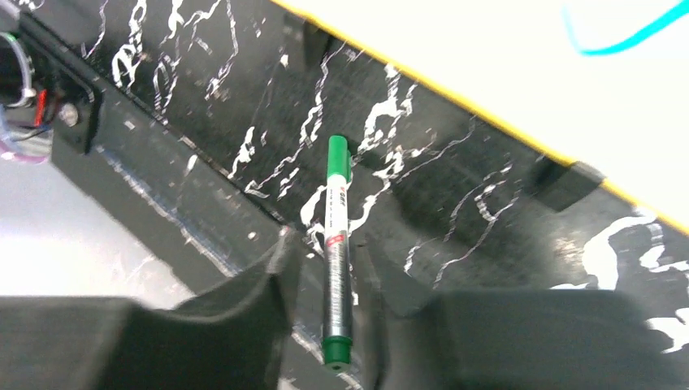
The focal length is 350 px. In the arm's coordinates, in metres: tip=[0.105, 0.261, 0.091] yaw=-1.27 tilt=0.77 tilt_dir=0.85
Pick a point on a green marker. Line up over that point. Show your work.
Green marker: pixel (338, 288)
Going straight down, the gripper lands at: (331, 237)
Gap right in the image: about 0.016 m
Gap up in the image: about -0.008 m
Image right, in the arm's axes = (cos(yaw), sin(yaw)) = (cos(-1.27), sin(-1.27)) = (0.296, -0.955)
Image up, in the arm's axes = (-sin(yaw), cos(yaw)) = (0.955, 0.296)
Move = gap right * image right + gap up * image up = 0.016 * (0.296, -0.955) + (-0.008) * (0.955, 0.296) = (-0.003, -0.018) m
Target = tip + move = (0.105, 0.261) + (-0.003, -0.018) = (0.102, 0.243) m
Distance to move = sqrt((-0.003)^2 + (-0.018)^2) = 0.018 m
Lined up to begin with (within 0.02 m)? 0.018 < 0.02, so yes
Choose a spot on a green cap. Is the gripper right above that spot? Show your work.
Green cap: pixel (335, 343)
Going straight down, the gripper lands at: (331, 237)
Gap right in the image: about 0.023 m
Gap up in the image: about -0.019 m
Image right, in the arm's axes = (cos(yaw), sin(yaw)) = (cos(-1.27), sin(-1.27)) = (0.296, -0.955)
Image up, in the arm's axes = (-sin(yaw), cos(yaw)) = (0.955, 0.296)
Move = gap right * image right + gap up * image up = 0.023 * (0.296, -0.955) + (-0.019) * (0.955, 0.296) = (-0.011, -0.028) m
Target = tip + move = (0.105, 0.261) + (-0.011, -0.028) = (0.094, 0.233) m
Distance to move = sqrt((-0.011)^2 + (-0.028)^2) = 0.030 m
Lined up (within 0.02 m)? 0.030 >= 0.02, so no
